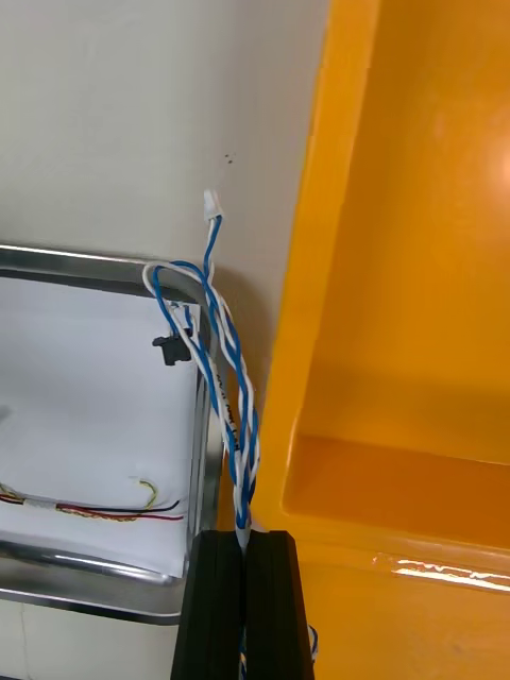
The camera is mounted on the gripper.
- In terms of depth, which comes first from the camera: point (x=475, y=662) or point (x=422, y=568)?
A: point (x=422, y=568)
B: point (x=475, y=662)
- A
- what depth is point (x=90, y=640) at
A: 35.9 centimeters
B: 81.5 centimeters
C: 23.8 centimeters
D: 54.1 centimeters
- A
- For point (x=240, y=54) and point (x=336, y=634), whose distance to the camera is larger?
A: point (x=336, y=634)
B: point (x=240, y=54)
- A
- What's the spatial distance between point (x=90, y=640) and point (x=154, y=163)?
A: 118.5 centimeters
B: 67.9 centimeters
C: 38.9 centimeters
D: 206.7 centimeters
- C
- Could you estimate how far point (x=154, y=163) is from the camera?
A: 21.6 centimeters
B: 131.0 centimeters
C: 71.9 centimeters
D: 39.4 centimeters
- A
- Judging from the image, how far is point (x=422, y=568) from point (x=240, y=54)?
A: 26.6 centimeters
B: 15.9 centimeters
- A
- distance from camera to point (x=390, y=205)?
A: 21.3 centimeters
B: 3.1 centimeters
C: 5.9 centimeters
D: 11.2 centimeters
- A
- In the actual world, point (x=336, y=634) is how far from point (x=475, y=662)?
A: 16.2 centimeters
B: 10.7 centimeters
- B
